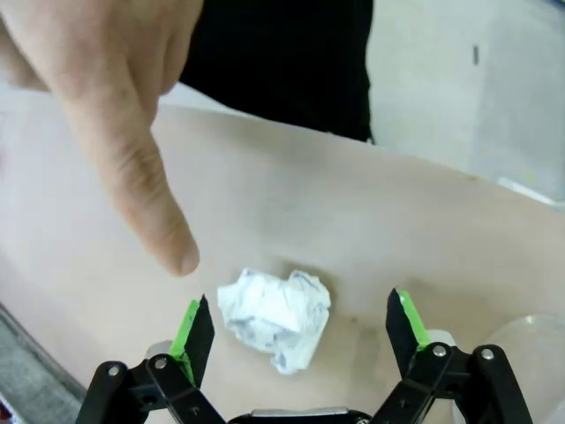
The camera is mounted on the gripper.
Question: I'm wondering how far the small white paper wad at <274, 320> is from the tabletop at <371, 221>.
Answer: 7.4 cm

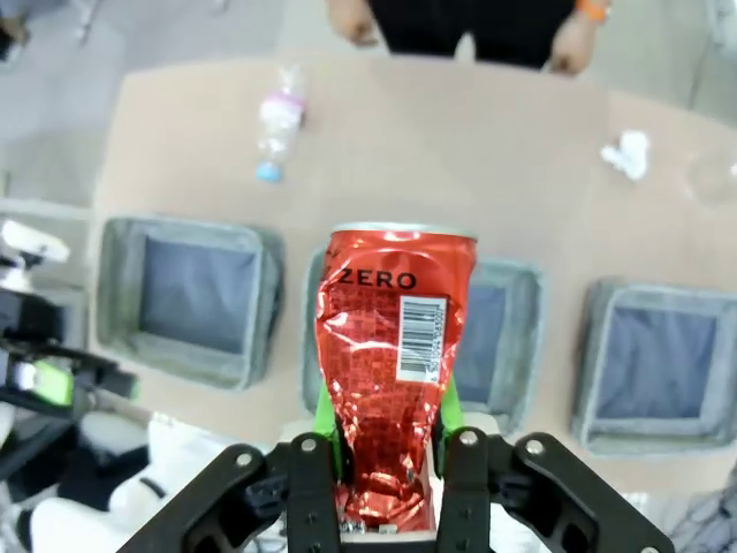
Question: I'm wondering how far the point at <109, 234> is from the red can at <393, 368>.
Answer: 62.4 cm

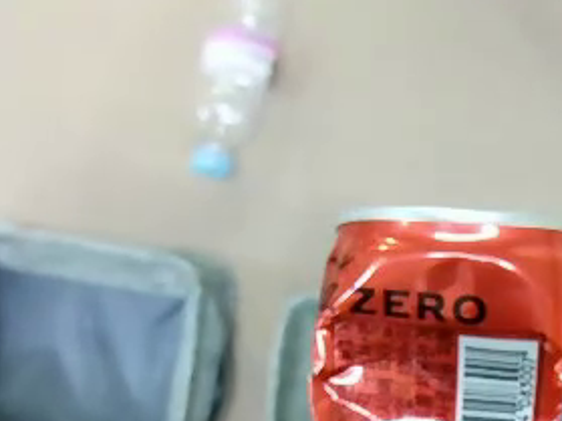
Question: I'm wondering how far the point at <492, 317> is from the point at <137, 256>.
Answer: 48.4 cm

